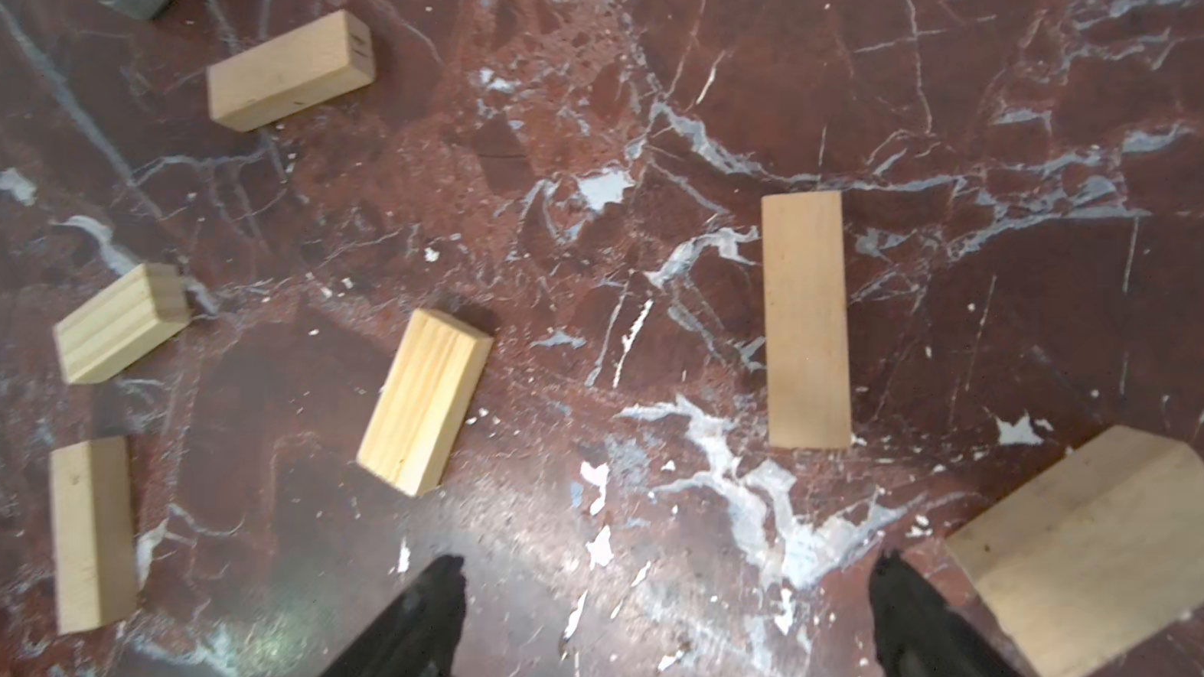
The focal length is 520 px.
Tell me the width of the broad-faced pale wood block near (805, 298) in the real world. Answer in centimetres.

2.5

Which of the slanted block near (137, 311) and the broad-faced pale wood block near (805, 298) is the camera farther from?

slanted block

